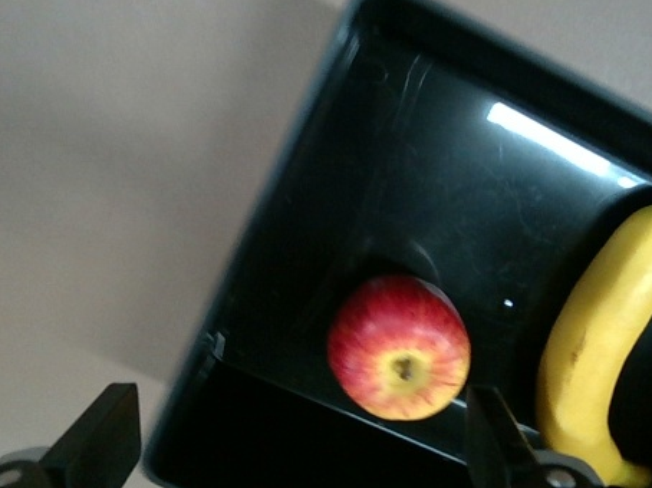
Input: Does moving the apple leftward, as the camera sees it, eat into the gap between it and the banana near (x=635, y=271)?
Output: no
Input: After turning this image a quarter turn counterclockwise, is the banana below or above the apple?
Output: above
